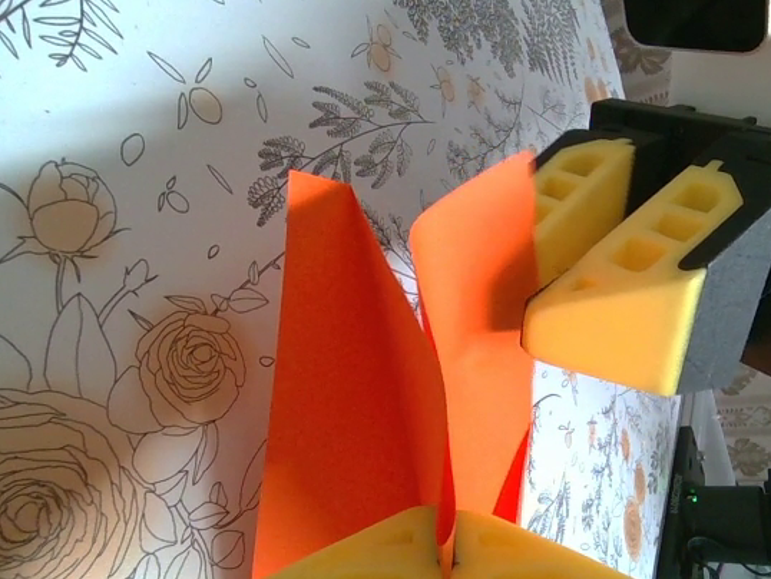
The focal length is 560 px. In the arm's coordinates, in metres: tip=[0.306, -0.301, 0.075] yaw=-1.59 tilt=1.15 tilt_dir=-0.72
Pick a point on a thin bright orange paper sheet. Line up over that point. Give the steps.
Thin bright orange paper sheet: at (393, 419)
Spot straight below the gripper: (228, 534)
Offset right in the image ≈ 0.014 m
Offset up in the image ≈ 0.024 m
Image right, in the arm's axes = (cos(yaw), sin(yaw)) = (cos(-1.59), sin(-1.59)) = (-0.019, -1.000)
Image up, in the arm's axes = (-sin(yaw), cos(yaw)) = (1.000, -0.019)
Move = offset right · image right + offset up · image up = 0.014 · (-0.019, -1.000) + 0.024 · (1.000, -0.019) = (0.024, -0.014) m
New position = tip + move = (0.306, -0.301) + (0.024, -0.014) = (0.330, -0.315) m
Length of the move = √(0.024² + (-0.014)²) = 0.028 m
Lined up before moving (within 0.02 m)? 0.028 ≥ 0.02, so no
